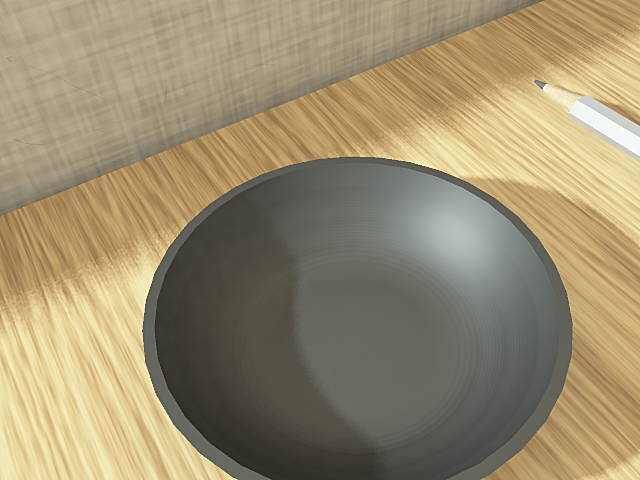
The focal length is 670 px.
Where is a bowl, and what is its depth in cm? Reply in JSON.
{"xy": [357, 326], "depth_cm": 19.0}
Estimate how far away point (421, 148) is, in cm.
24.5
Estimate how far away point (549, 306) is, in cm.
16.9
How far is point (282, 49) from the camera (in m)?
0.25
